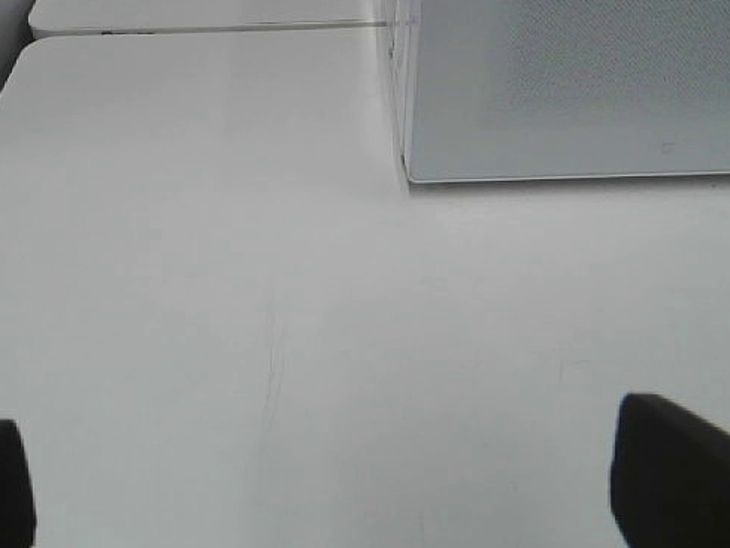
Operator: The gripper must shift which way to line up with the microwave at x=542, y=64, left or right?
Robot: From what I can see, right.
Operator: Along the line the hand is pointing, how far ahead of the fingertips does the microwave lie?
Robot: The microwave is 0.366 metres ahead.
